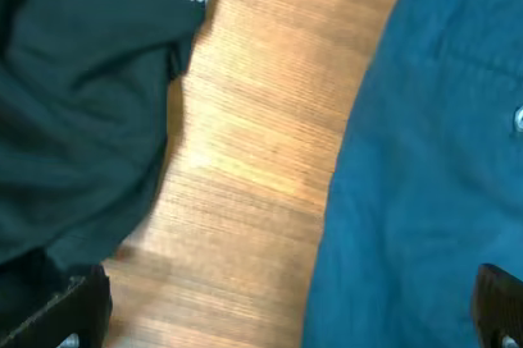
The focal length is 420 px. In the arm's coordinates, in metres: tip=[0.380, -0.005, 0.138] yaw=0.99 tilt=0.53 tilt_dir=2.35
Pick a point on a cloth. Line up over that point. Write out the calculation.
Cloth: at (519, 164)
Where the gripper would land: (261, 209)
Gap right in the picture ≈ 0.157 m
Gap up in the picture ≈ 0.029 m
Picture right, in the arm's axes = (cos(yaw), sin(yaw)) = (cos(0.99), sin(0.99)) = (0.549, 0.836)
Picture up, in the arm's axes = (-sin(yaw), cos(yaw)) = (-0.836, 0.549)
Move = gap right × picture right + gap up × picture up = 0.157 × (0.549, 0.836) + 0.029 × (-0.836, 0.549) = (0.062, 0.147) m
New position = tip + move = (0.380, -0.005) + (0.062, 0.147) = (0.442, 0.142) m
Distance to move = √(0.062² + 0.147²) = 0.160 m
Already lined up (within 0.02 m)? 0.160 ≥ 0.02, so no
